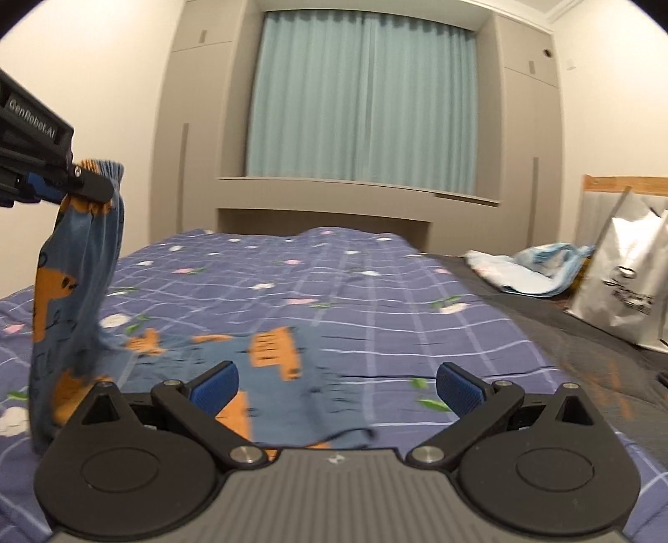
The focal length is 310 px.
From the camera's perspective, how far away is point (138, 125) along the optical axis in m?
1.534

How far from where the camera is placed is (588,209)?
1242mm

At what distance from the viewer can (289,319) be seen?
39.3cm

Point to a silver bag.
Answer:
(622, 284)

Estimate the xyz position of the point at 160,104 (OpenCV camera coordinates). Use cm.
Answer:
(-128.1, -133.3, 167.3)

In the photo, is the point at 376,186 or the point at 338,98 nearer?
the point at 376,186

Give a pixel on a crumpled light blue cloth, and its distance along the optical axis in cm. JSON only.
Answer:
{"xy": [530, 272], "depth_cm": 95.9}

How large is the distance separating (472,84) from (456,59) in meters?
0.265

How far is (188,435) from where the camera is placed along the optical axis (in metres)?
0.063

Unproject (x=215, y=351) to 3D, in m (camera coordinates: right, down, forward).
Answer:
(-0.121, 0.062, 0.289)

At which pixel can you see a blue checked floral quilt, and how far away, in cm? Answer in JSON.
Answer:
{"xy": [376, 301], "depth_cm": 52.1}

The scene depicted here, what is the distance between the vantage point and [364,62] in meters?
1.992

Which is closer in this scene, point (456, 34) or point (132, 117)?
point (132, 117)

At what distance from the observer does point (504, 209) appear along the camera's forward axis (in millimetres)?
1832

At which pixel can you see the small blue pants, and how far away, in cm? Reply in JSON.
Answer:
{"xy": [284, 359], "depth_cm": 27.3}

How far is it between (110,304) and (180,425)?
0.483 m

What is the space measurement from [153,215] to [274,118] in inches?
46.88

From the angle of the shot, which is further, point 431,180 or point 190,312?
point 431,180

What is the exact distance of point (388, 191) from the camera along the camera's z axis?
1.839 m

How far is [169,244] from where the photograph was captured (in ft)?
3.476

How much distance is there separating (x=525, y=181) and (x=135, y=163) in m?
2.654
